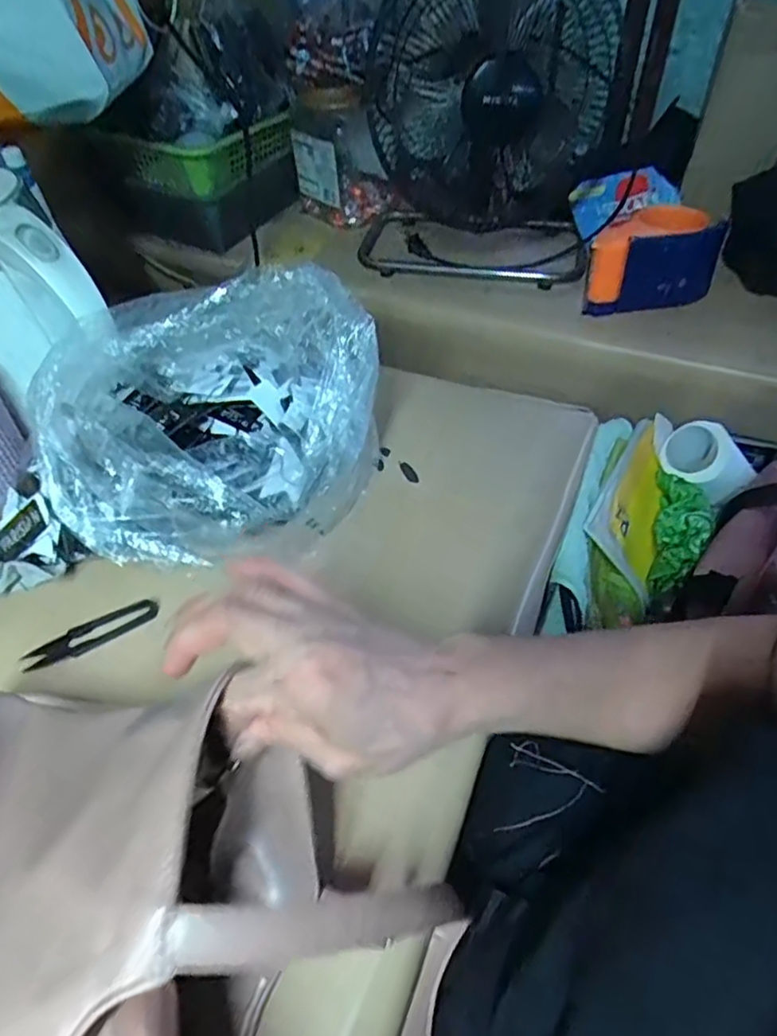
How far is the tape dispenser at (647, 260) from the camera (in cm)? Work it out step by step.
Edges: (589, 260), (718, 260)
Real size ≈ 14.5 cm
Size in the image = 718 - 589 = 129 px
Focal length ≈ 630 px
Depth = focal length * real size / size in the image = 630 * 14.5 / 129 = 70.8 cm
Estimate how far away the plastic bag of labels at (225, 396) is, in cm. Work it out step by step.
Edges: (28, 409), (372, 409)
Real size ≈ 27.3 cm
Size in the image = 372 - 28 = 344 px
Depth = focal length * real size / size in the image = 630 * 27.3 / 344 = 50.0 cm
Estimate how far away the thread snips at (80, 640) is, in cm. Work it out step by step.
Edges: (20, 669), (159, 604)
Real size ≈ 11.5 cm
Size in the image = sqrt((159 - 20)^2 + (669 - 604)^2) = 153 px
Depth = focal length * real size / size in the image = 630 * 11.5 / 153 = 47.4 cm
